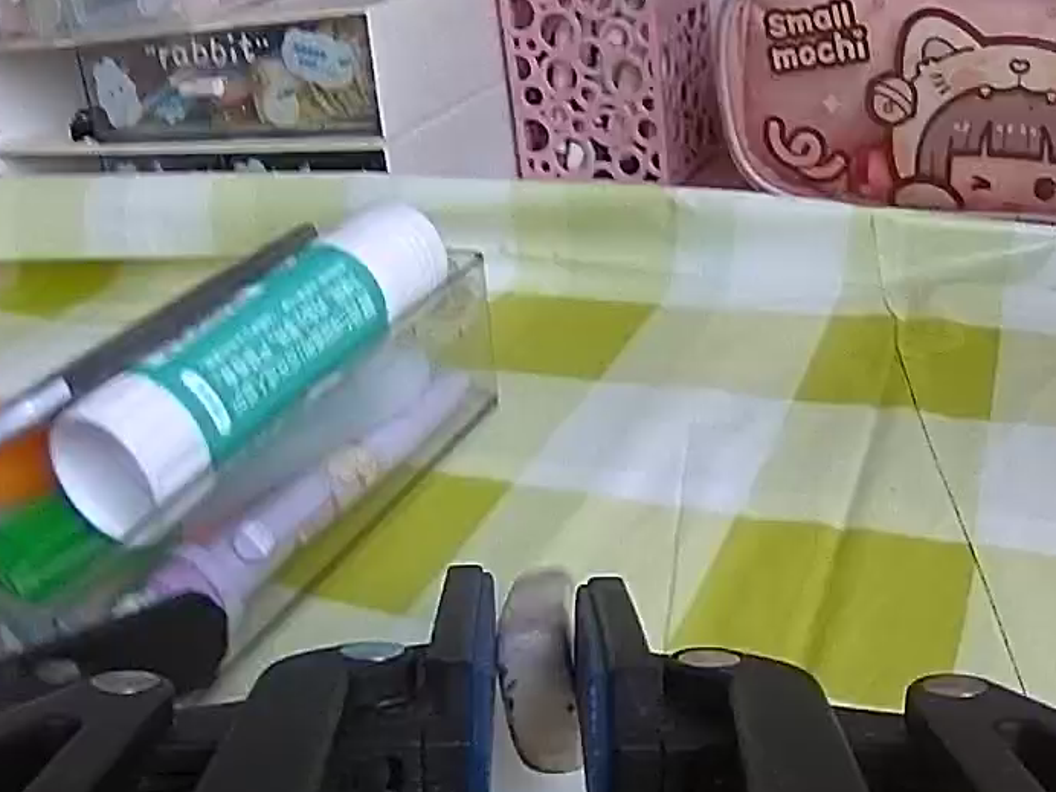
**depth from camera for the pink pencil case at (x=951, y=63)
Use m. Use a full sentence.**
Along the camera's viewing axis, the pink pencil case at (x=951, y=63) is 0.361 m out.

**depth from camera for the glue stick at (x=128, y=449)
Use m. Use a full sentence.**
Along the camera's viewing axis, the glue stick at (x=128, y=449) is 0.196 m out.

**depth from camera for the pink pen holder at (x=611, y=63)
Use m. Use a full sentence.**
Along the camera's viewing axis, the pink pen holder at (x=611, y=63) is 0.444 m out.

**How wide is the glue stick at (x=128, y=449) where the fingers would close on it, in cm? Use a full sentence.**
Edge to edge, the glue stick at (x=128, y=449) spans 2.4 cm.

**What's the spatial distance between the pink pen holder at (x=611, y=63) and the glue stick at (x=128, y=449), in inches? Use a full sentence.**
Taking depth into account, the pink pen holder at (x=611, y=63) and the glue stick at (x=128, y=449) are 11.8 in apart.

